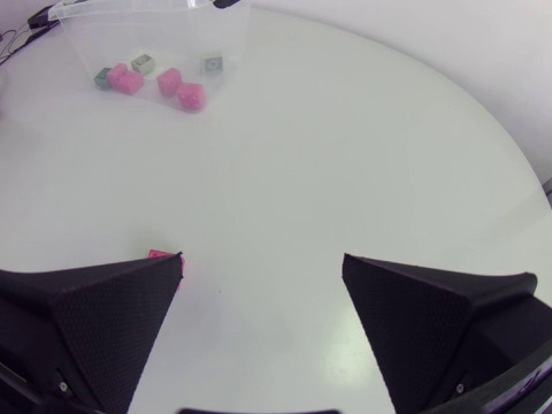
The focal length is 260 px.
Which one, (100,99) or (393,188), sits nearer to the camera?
(393,188)

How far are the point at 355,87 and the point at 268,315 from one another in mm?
369

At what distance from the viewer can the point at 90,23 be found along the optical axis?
0.20 meters

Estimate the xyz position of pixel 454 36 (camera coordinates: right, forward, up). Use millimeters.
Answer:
(420, 399, 384)

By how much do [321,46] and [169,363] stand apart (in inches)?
22.11

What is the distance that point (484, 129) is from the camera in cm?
40.9

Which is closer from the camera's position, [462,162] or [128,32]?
[128,32]

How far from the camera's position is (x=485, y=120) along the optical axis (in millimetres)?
427

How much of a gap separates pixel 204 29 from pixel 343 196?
23.8 centimetres

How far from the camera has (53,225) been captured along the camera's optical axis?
0.23 metres

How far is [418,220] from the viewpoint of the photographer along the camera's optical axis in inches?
11.42

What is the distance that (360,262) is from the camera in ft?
0.30

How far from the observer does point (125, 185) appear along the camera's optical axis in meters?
0.27

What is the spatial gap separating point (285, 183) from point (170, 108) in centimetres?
19.8

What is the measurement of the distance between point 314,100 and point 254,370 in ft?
1.16

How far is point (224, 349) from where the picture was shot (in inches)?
8.27

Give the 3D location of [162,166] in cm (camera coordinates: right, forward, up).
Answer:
(-13.4, 28.7, 4.8)

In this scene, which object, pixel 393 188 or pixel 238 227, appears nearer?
pixel 238 227

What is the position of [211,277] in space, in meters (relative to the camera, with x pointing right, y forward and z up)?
(-0.061, 0.238, -0.068)

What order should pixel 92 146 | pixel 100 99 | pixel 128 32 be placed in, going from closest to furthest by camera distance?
pixel 128 32
pixel 92 146
pixel 100 99

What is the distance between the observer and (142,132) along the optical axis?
30.7 centimetres

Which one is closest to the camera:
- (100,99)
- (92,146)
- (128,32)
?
(128,32)

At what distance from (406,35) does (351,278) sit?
24.66 inches
